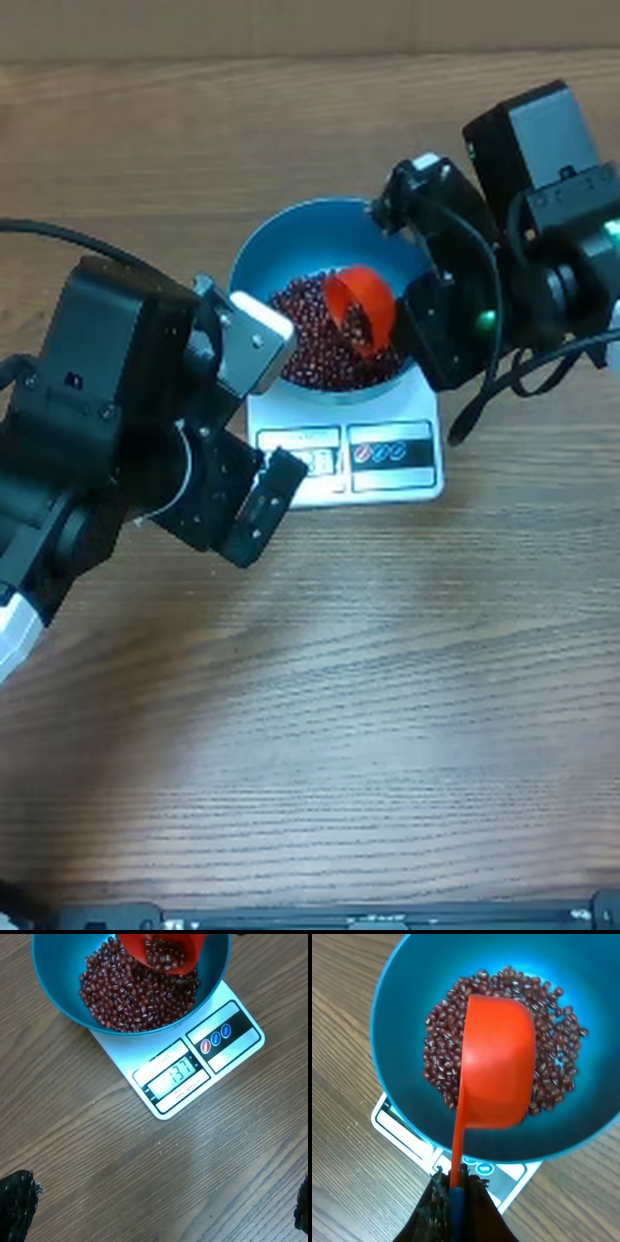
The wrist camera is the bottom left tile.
The white scale near 236,1045 right of the gripper? Write 1 for yes and 0 for no. 1
am I lined up on the display near 173,1070 to within 0.02 meters
Write 1 for yes and 0 for no. 0
How far must the end effector move forward until its tips are level with the white scale near 236,1045 in m? 0.227
